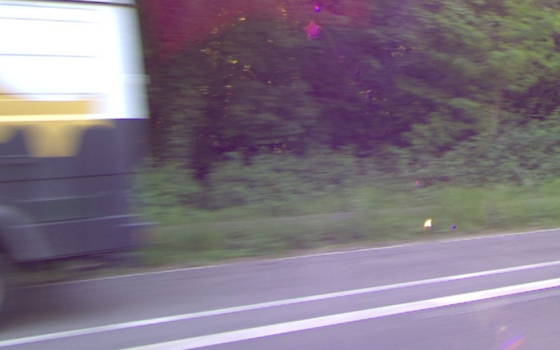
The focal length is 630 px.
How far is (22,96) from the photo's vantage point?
203 inches

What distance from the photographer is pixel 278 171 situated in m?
13.9

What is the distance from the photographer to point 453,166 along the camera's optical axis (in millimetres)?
14509

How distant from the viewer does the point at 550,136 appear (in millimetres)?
17207

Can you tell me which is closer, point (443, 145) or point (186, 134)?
point (186, 134)

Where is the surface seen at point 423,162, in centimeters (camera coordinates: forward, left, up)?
(1409, -326, 26)

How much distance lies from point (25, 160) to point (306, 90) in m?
12.0

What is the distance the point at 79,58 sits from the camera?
17.3ft

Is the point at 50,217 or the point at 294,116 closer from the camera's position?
the point at 50,217

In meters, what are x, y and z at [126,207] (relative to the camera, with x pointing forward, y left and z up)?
(5.46, 1.22, -0.24)

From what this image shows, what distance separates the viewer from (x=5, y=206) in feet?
16.8

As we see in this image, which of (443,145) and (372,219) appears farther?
(443,145)

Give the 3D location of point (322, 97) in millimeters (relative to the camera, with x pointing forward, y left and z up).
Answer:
(16351, -1132, 1922)

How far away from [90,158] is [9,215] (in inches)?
26.8

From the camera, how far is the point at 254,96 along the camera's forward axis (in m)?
15.3

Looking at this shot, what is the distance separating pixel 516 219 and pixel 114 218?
6.73 m

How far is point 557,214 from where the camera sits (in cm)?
1017

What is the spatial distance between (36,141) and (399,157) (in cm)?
1004

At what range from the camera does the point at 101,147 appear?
536 cm

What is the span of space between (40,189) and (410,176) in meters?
9.86

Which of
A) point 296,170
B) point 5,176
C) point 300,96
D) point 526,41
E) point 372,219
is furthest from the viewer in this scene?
point 526,41

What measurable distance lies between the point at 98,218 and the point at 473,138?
12.5 meters

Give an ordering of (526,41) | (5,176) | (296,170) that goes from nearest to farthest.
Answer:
(5,176) → (296,170) → (526,41)
